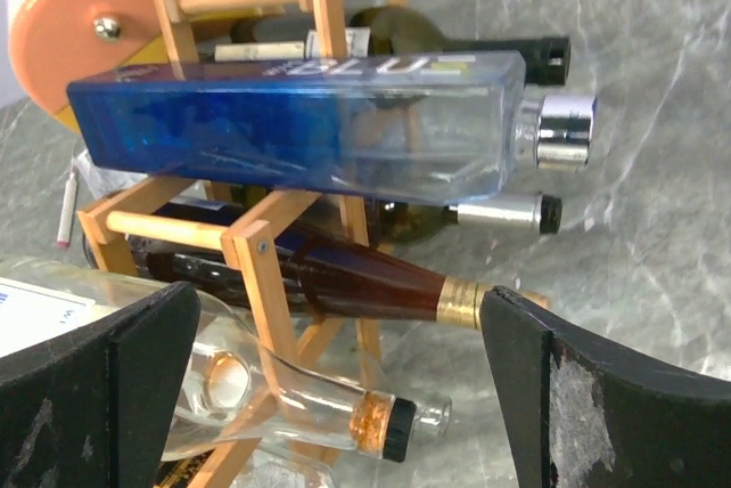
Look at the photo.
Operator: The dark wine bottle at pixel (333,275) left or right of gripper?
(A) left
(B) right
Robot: A
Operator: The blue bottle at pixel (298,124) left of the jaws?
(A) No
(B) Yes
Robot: B
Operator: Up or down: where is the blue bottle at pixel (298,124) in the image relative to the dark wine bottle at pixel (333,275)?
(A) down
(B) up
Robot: B
